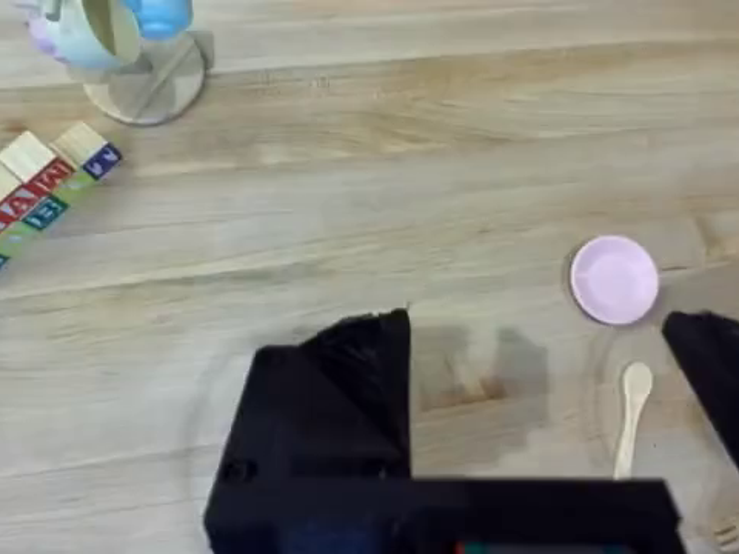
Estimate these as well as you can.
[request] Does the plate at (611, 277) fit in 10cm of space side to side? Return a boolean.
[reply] true
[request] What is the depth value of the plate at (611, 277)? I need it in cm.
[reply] 40.0cm
